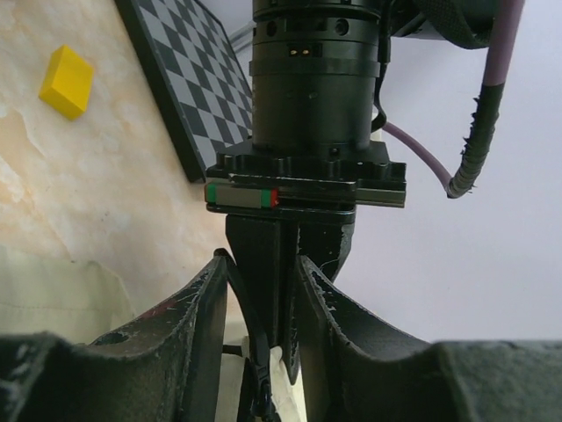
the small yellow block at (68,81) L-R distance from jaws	Left 12.9 centimeters.
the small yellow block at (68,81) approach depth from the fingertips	14.5 centimeters.
